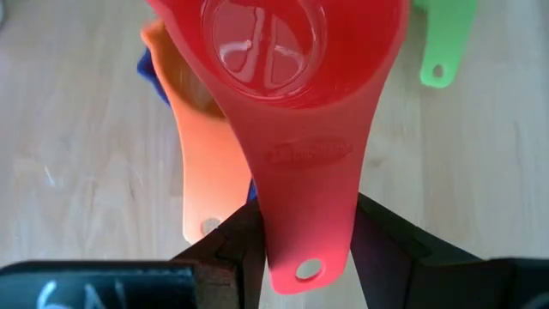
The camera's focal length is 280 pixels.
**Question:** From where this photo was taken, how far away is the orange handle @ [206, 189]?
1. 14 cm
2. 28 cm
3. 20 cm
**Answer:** 1

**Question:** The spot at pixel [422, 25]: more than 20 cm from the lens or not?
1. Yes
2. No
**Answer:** 1

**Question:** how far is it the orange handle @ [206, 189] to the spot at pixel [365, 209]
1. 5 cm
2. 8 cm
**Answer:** 2

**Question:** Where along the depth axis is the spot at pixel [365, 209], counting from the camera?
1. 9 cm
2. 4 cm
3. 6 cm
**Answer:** 1

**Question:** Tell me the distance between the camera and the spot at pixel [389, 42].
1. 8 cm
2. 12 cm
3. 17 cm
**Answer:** 1

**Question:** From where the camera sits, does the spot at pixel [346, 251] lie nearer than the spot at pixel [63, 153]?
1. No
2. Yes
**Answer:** 2

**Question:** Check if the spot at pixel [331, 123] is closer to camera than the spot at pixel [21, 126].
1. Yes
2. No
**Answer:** 1

